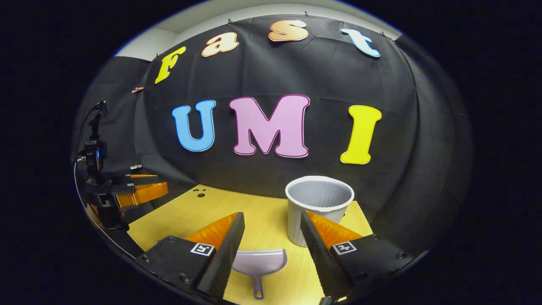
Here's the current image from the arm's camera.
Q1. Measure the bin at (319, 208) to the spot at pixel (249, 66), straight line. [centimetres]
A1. 66.2

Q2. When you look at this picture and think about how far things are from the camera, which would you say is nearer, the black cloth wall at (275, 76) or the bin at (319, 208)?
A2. bin

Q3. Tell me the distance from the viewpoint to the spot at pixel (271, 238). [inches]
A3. 17.1

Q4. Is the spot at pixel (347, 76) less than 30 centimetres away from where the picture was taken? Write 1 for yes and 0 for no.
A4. 0

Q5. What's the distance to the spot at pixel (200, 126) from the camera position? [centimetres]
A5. 63.4

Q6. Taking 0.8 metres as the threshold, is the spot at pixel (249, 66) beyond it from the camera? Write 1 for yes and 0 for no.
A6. 0

